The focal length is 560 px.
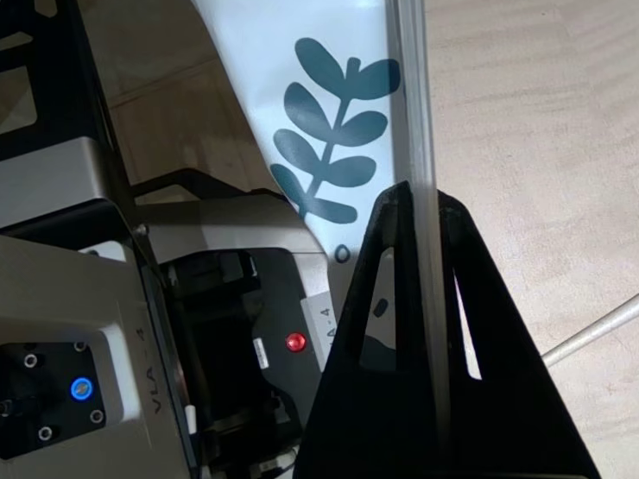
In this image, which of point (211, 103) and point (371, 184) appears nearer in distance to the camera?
point (371, 184)

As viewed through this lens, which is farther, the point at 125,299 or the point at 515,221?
the point at 125,299

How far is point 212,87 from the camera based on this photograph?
3.666 feet

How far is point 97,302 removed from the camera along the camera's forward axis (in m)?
0.362

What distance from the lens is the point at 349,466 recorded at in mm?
69

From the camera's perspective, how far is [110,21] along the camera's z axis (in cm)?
119.0

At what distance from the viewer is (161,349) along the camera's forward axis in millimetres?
428

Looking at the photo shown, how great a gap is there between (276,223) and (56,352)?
0.390 metres

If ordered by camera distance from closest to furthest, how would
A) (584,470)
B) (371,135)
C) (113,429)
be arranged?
(584,470) < (371,135) < (113,429)

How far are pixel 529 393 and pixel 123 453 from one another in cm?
31.2

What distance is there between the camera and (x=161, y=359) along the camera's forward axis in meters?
0.427

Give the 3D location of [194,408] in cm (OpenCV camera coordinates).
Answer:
(-9.0, 12.4, 42.4)

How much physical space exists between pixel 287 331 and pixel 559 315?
1.812 feet

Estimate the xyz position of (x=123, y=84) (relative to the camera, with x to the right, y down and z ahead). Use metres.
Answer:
(-0.391, -0.316, 1.160)

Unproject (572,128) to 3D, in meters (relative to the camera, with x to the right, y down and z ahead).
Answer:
(0.119, -0.052, 0.250)

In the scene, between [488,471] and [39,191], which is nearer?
[488,471]

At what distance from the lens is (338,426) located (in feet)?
0.241

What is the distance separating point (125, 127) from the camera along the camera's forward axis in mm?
1146

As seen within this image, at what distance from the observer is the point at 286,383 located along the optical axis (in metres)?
0.755

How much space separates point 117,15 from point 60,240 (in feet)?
3.008

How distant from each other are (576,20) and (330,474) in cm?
26.3

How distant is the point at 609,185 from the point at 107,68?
1.135 metres

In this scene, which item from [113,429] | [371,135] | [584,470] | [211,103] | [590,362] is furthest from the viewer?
[211,103]
